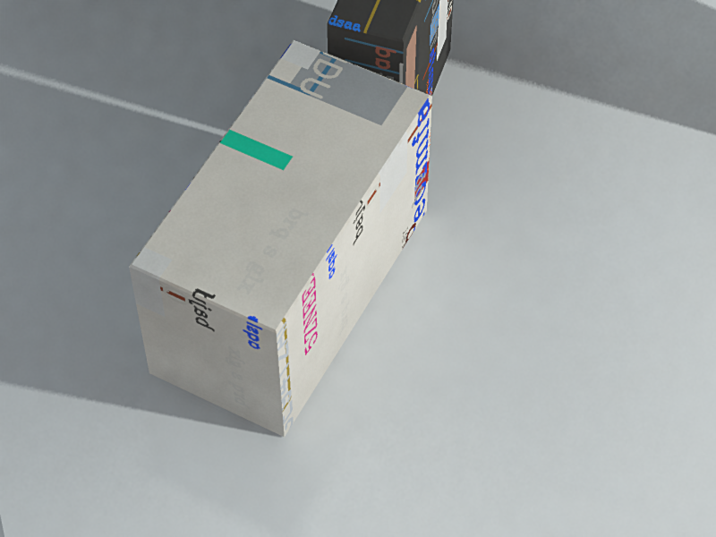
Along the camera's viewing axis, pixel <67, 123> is 78 centimetres out.
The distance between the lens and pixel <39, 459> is 69 centimetres.
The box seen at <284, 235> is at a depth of 66 centimetres.
